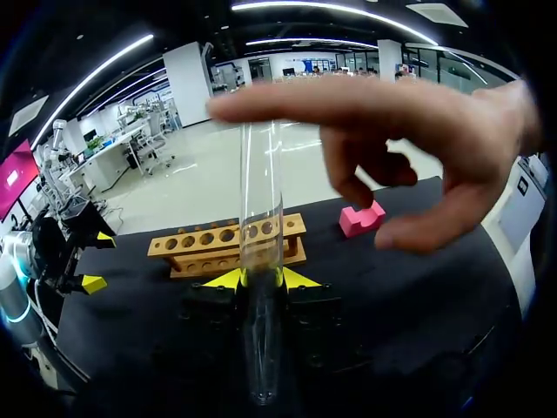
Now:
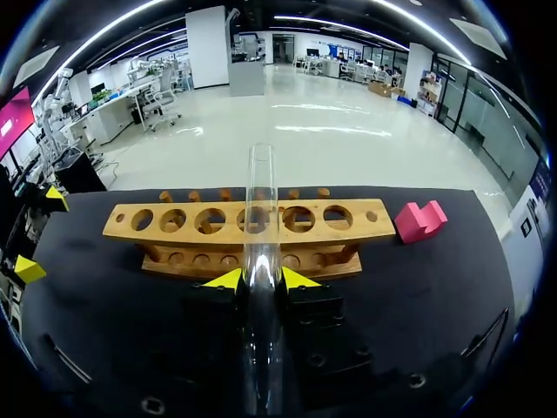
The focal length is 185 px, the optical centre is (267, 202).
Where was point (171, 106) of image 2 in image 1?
[163, 148]
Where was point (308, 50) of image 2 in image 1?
[284, 71]
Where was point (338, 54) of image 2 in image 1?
[313, 68]
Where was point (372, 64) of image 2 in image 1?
[347, 71]
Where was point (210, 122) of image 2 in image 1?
[202, 158]
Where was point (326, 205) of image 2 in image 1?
[263, 222]
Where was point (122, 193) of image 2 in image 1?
[145, 234]
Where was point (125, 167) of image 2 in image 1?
[130, 211]
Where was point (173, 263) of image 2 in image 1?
[190, 270]
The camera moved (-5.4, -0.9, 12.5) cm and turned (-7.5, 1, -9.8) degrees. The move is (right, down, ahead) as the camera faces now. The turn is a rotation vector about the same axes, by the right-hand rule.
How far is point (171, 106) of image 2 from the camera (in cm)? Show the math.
Same point in image 1: (163, 148)
Lens distortion: too large to triangulate
Estimated depth ≈ 301.5 cm
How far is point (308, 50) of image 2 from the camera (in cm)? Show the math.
Same point in image 1: (284, 71)
Lens distortion: too large to triangulate
Estimated depth ≈ 448.6 cm
